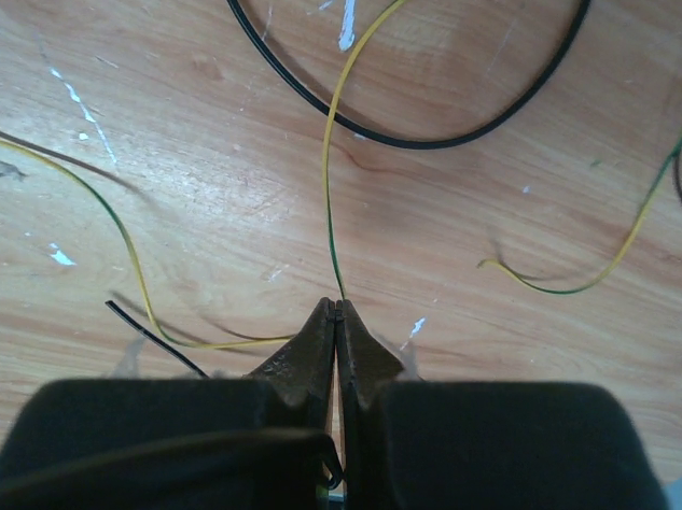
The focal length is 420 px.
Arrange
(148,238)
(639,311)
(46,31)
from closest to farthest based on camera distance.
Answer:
(46,31) < (148,238) < (639,311)

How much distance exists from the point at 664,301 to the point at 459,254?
0.12 metres

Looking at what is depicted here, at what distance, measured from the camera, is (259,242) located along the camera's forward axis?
0.552ft

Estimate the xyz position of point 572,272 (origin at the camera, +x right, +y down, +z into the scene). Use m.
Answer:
(0.106, 0.008, 0.191)

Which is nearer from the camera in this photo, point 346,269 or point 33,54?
point 33,54

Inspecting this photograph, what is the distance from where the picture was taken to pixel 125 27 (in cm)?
11.9

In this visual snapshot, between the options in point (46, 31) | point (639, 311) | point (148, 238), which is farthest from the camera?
point (639, 311)

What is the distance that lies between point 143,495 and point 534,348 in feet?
0.75

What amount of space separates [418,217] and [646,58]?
9.0 centimetres

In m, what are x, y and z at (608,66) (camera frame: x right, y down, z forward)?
(0.087, -0.062, 0.136)

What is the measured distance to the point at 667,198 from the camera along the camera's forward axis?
0.17m

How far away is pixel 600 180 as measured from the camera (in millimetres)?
162

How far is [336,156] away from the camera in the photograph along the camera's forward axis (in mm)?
148

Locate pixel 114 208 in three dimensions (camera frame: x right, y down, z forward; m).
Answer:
(-0.084, -0.017, 0.154)

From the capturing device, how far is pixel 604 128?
0.15 m

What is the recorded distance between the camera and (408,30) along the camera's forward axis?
0.12m

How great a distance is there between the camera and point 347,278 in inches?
7.21

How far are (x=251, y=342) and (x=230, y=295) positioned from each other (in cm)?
3.2

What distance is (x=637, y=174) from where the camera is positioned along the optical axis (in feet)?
0.53

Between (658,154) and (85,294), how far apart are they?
0.24 m

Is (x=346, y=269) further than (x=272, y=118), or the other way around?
(x=346, y=269)

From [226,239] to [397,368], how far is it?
4.04 inches

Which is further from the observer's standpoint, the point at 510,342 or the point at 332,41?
the point at 510,342
